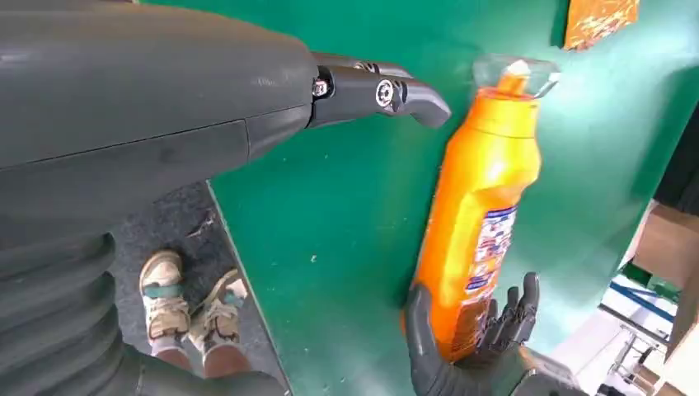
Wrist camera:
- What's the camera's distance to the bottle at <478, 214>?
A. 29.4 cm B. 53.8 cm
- A. 29.4 cm
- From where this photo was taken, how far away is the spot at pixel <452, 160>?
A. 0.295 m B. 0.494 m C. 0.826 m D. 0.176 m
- A. 0.295 m
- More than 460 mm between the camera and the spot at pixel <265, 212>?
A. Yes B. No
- B. No
